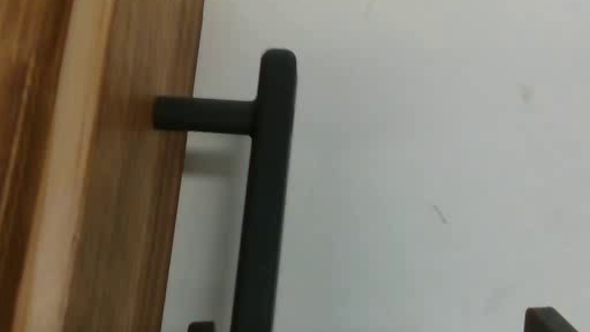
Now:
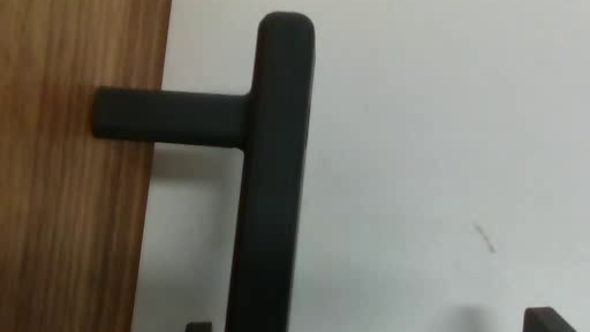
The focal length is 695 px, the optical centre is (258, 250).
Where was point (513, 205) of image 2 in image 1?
[458, 190]
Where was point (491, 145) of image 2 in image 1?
[443, 150]
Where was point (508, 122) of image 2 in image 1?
[454, 134]
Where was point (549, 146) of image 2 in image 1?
[482, 150]
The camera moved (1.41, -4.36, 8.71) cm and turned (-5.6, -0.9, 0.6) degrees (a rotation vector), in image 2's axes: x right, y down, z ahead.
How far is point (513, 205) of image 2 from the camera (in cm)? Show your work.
In image 1: (458, 190)
Lens distortion: small
Corrected for the turn = (458, 190) rotated by (5.6, 0.9, -0.6) degrees = (472, 118)
Parallax in y = 118 − 205 = -87 px
Pixels from centre = 118 − 250 = -132 px
Depth = (focal length × move down − pixels from centre × move ahead) ÷ parallax = (695 × (-4.36) − (-132) × 8.71) ÷ (-87) = (-3030.2 − (-1149.72)) ÷ (-87) = -1880.48 ÷ (-87) = 21.6 cm
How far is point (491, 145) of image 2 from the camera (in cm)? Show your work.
In image 1: (443, 150)
Lens distortion: small
Corrected for the turn = (443, 150) rotated by (5.6, 0.9, -0.6) degrees = (457, 77)
Parallax in y = 77 − 145 = -68 px
Pixels from centre = 77 − 250 = -173 px
Depth = (focal length × move down − pixels from centre × move ahead) ÷ parallax = (695 × (-4.36) − (-173) × 8.71) ÷ (-68) = (-3030.2 − (-1506.83)) ÷ (-68) = -1523.37 ÷ (-68) = 22.4 cm
